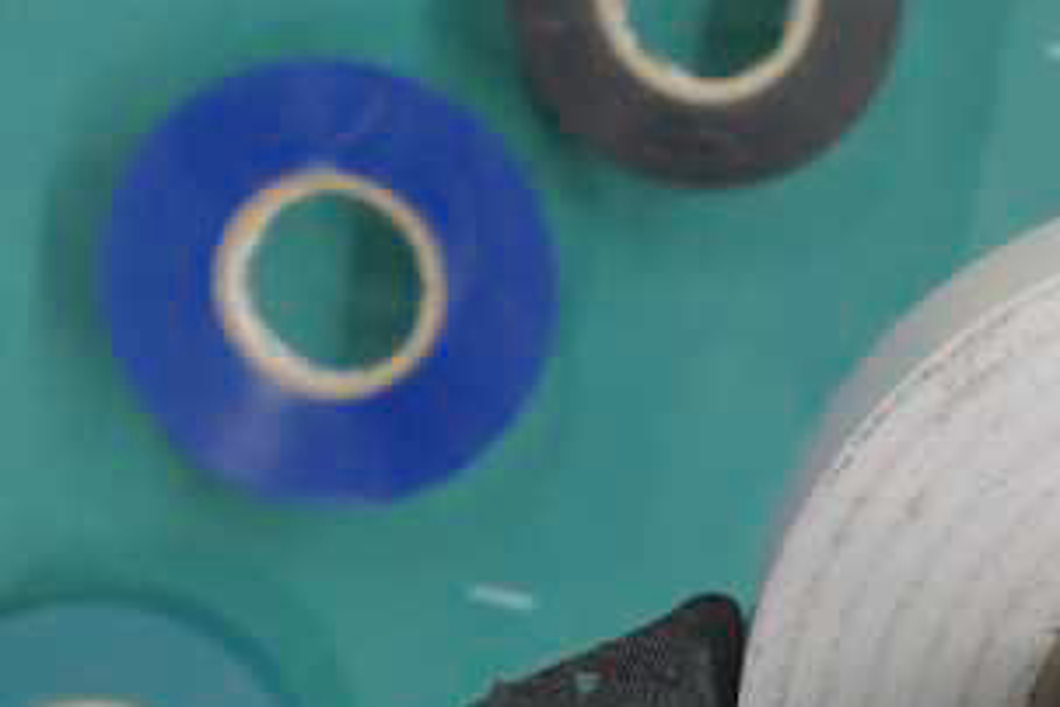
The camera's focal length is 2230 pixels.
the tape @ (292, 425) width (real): 7.5 cm
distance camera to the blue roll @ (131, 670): 39.3 cm
